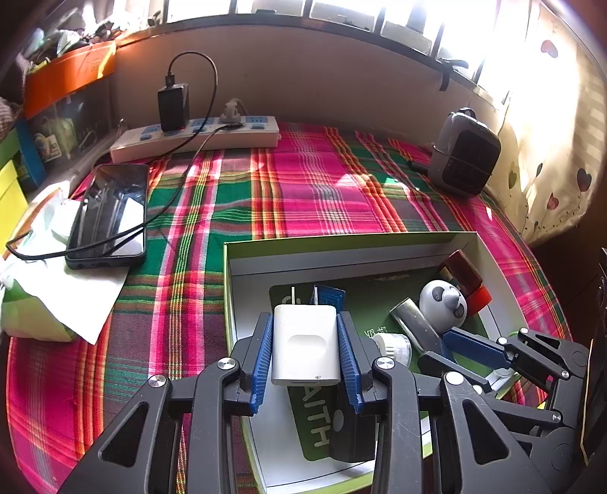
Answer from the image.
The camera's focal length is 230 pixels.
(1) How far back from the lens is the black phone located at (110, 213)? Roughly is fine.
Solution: Somewhere near 15 centimeters.
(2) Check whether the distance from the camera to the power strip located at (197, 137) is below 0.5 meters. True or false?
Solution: True.
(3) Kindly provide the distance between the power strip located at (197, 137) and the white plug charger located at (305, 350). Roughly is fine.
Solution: I'd say 29 centimeters.
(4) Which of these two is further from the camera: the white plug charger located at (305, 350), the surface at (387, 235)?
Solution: The surface at (387, 235) is further away.
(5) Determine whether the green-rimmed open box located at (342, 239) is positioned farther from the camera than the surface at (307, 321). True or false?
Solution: True.
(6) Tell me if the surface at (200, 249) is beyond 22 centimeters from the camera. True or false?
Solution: False.
